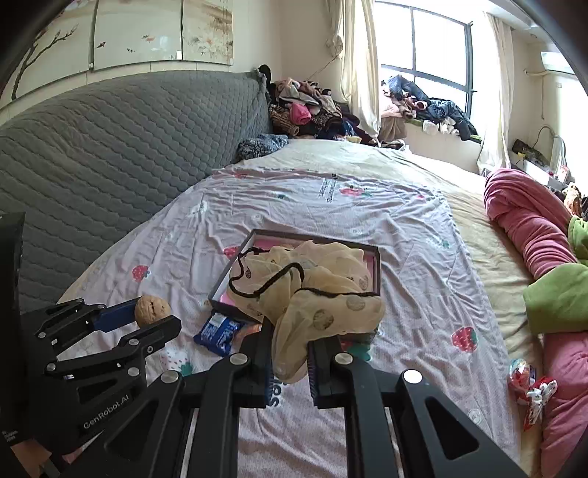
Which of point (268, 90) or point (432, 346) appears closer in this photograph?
point (432, 346)

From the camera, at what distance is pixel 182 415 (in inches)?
2.18

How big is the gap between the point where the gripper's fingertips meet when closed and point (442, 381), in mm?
313

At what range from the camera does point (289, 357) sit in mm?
93

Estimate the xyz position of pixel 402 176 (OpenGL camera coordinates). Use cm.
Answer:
(52.4, 38.2, -93.9)

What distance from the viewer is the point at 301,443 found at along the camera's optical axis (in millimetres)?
215

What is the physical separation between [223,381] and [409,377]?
6.4cm

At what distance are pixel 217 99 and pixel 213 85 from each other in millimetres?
94

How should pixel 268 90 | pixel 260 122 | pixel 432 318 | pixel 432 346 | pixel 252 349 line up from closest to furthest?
1. pixel 252 349
2. pixel 432 346
3. pixel 432 318
4. pixel 260 122
5. pixel 268 90

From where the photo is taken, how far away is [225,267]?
0.488 metres

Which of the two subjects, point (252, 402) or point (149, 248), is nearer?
point (252, 402)

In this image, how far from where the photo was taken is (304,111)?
150.2cm

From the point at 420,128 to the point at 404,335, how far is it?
8.771ft

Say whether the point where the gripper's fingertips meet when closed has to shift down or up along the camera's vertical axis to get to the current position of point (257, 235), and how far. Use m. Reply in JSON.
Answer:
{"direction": "up", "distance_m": 0.089}

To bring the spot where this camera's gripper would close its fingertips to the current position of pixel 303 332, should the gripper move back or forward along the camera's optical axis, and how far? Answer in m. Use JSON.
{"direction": "back", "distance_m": 0.039}

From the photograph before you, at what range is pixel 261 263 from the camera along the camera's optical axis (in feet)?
0.396

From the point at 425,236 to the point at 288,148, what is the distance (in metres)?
1.055

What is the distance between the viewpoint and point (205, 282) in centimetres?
45.3

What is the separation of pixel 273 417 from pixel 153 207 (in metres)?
0.800

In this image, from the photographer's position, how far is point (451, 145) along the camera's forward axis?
1.967 metres

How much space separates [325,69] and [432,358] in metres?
2.714

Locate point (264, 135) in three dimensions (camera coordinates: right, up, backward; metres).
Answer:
(-0.196, 0.831, -1.377)

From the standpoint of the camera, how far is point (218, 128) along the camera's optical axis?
1011 mm

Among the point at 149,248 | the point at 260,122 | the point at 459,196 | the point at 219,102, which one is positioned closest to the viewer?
the point at 149,248

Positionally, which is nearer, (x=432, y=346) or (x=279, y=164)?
(x=432, y=346)

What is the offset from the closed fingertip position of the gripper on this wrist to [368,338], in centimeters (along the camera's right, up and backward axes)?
(12.1, -9.4, -20.3)

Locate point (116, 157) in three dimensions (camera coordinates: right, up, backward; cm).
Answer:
(-58.9, 33.2, -52.6)
